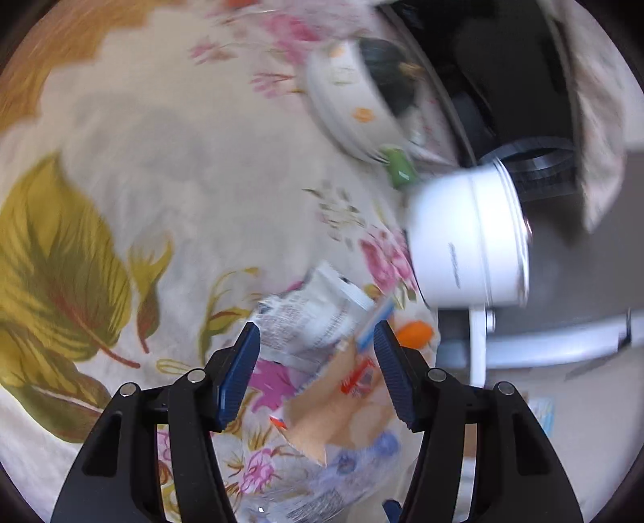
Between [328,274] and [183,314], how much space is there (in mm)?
132

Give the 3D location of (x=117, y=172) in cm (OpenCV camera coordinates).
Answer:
(-11.6, -5.4, 10.1)

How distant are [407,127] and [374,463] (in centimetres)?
44.2

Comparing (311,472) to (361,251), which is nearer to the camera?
(311,472)

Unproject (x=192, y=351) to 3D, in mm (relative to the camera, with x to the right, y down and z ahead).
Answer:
(-74, 51, 128)

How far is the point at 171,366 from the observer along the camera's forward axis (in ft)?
0.380

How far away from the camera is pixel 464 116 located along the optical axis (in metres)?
0.313

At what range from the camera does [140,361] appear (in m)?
0.103

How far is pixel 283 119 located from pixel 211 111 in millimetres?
76

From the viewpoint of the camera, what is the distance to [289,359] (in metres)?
0.179

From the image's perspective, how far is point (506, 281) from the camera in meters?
0.264

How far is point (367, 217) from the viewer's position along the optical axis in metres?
0.287

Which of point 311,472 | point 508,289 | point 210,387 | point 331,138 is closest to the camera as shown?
point 210,387

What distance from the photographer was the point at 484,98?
0.264 metres

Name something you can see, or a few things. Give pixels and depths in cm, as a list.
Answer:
- counter (169, 132): 12.6 cm

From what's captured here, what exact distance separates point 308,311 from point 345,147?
0.175 m

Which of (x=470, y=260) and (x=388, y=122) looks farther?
(x=470, y=260)

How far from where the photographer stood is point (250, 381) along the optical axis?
0.502 feet
